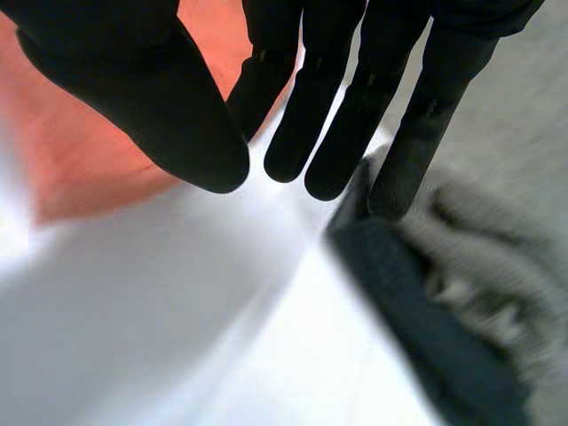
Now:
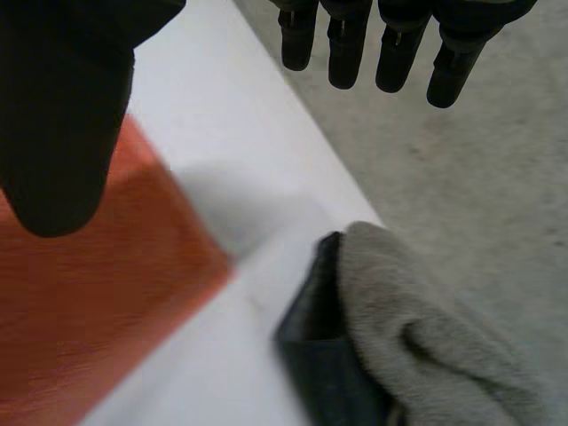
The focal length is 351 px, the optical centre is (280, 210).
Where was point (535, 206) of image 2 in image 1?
[556, 119]
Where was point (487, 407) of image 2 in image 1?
[507, 255]
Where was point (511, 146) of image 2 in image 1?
[525, 65]
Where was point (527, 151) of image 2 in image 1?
[542, 66]
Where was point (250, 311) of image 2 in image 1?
[303, 216]
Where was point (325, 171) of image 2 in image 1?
hidden
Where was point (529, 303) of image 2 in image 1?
[561, 215]
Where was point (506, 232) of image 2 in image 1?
[529, 150]
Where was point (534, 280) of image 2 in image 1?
[563, 192]
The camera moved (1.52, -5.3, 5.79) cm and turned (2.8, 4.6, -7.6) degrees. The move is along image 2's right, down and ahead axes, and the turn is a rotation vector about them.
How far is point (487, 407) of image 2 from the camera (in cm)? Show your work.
In image 1: (507, 255)
Lens distortion: small
With the camera's turn undone = (507, 255) rotated by (-2.8, -4.6, 7.6) degrees = (462, 297)
Shift in y = 297 - 407 = -110 px
Pixels from centre = 297 - 210 = 87 px
Depth = (focal length * move down - pixels from centre * move ahead) / shift = (351 * (-5.3) - 87 * 5.79) / (-110) = (-1860.3 - 503.73) / (-110) = -2364.03 / (-110) = 21.5 cm
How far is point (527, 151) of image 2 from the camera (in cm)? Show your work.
In image 1: (542, 66)
Lens distortion: small
With the camera's turn undone = (542, 66) rotated by (-2.8, -4.6, 7.6) degrees = (511, 124)
Shift in y = 124 - 151 = -27 px
Pixels from centre = 124 - 210 = -86 px
Depth = (focal length * move down - pixels from centre * move ahead) / shift = (351 * (-5.3) - (-86) * 5.79) / (-27) = (-1860.3 - (-497.94)) / (-27) = -1362.36 / (-27) = 50.5 cm
